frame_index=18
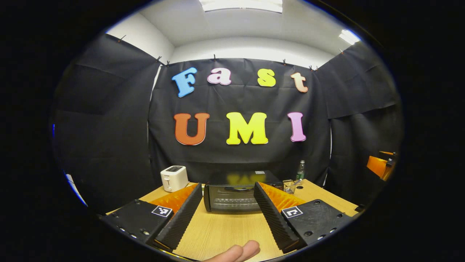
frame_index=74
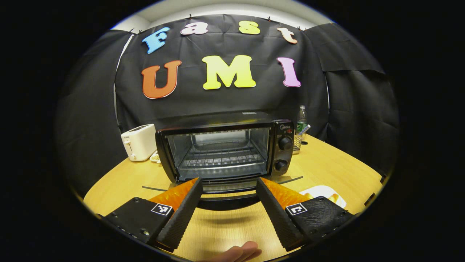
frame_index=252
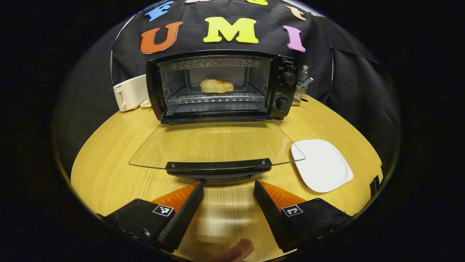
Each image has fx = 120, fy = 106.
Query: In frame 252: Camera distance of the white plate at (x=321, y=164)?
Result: 15.9 cm
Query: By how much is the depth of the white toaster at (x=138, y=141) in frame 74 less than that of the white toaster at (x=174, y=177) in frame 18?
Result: 18.5 cm
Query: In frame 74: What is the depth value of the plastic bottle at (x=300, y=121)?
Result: 54.9 cm
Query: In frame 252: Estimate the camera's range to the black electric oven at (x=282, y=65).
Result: 18.9 cm
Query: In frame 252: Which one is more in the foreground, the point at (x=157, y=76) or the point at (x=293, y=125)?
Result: the point at (x=157, y=76)
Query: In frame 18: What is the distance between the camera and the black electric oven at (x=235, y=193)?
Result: 41.6 cm
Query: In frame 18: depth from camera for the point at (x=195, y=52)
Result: 106.6 cm
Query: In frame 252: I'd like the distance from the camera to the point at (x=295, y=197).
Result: 8.9 cm
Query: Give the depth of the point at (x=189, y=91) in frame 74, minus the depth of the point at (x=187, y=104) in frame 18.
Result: -29.7 cm
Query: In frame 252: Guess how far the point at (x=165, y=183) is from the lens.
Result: 14.3 cm
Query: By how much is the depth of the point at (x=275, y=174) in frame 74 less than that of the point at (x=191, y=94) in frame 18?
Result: 67.9 cm
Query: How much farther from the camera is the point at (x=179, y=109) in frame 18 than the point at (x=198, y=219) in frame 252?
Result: 84.5 cm
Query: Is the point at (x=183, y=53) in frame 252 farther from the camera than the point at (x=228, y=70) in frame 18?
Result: nope
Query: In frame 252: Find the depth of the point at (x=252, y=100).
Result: 27.9 cm
